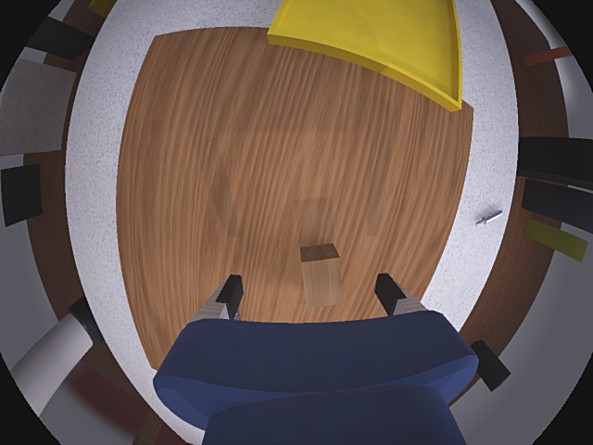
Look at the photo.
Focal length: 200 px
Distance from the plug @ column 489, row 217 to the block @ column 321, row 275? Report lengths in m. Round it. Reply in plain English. As the crow flies, the block @ column 321, row 275 to the plug @ column 489, row 217 is 0.18 m.
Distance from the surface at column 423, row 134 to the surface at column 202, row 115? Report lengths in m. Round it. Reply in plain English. As the crow flies, the surface at column 202, row 115 to the surface at column 423, row 134 is 0.17 m.
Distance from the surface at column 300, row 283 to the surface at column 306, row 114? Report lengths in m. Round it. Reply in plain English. As the crow flies, the surface at column 306, row 114 to the surface at column 300, row 283 is 0.12 m.
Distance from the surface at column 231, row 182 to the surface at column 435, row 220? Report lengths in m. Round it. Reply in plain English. As the crow flies, the surface at column 435, row 220 to the surface at column 231, row 182 is 0.17 m.
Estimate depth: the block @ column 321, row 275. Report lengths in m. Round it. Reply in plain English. The block @ column 321, row 275 appears at a camera distance of 0.12 m.
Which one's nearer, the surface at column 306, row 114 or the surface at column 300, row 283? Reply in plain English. Comparing the surface at column 306, row 114 with the surface at column 300, row 283, the nearer to the camera is the surface at column 306, row 114.
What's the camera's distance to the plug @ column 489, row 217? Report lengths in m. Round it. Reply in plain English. The depth of the plug @ column 489, row 217 is 0.14 m.
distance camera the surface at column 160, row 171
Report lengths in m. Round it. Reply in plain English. The depth at the surface at column 160, row 171 is 0.13 m.
